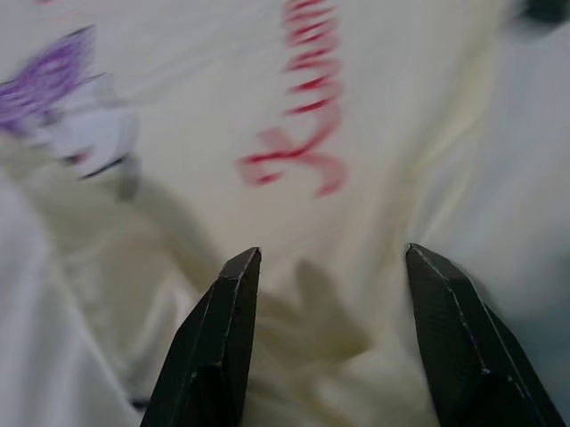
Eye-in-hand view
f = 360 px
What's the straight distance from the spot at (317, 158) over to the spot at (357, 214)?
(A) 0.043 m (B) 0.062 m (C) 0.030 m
(C)
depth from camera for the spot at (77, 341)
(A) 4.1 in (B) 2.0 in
(A)
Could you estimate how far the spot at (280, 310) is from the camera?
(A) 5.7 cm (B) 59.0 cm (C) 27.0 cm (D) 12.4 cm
(D)
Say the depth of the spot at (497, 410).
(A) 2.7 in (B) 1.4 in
(A)
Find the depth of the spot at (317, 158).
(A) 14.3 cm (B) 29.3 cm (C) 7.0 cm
(A)
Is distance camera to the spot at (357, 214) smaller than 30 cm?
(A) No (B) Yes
(B)
